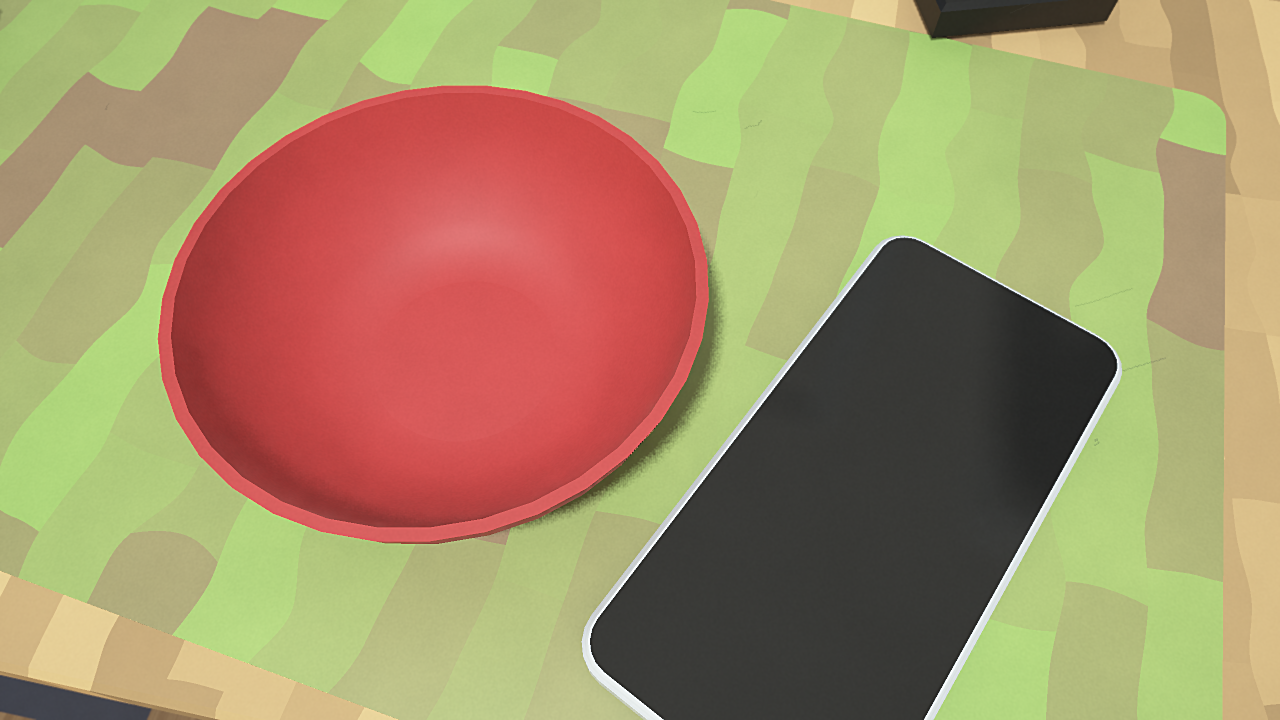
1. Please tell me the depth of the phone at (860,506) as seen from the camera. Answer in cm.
22.2 cm
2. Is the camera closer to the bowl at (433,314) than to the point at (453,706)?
no
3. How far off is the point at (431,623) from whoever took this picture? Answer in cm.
21.6 cm
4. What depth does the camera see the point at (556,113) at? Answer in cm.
24.4 cm
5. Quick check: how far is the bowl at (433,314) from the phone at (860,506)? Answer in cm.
13.0 cm
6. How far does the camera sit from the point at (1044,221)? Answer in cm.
27.7 cm
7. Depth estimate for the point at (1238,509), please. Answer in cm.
23.1 cm
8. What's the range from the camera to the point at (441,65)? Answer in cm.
31.1 cm
